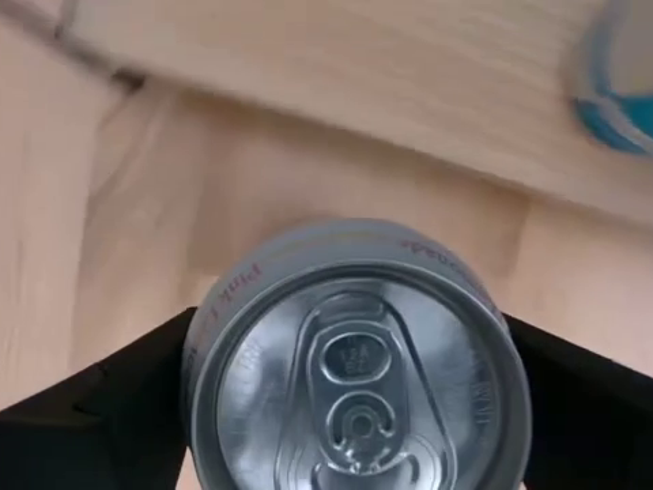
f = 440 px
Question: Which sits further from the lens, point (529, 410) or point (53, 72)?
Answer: The farther one is point (53, 72).

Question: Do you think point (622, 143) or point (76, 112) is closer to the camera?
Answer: The closer one is point (622, 143).

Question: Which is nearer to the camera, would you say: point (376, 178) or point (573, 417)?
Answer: That would be point (573, 417).

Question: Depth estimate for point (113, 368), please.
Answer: I'd estimate 7.1 cm.

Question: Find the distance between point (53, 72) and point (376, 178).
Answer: Estimated: 13.9 cm.

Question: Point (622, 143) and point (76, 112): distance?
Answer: Close to 19.9 cm.

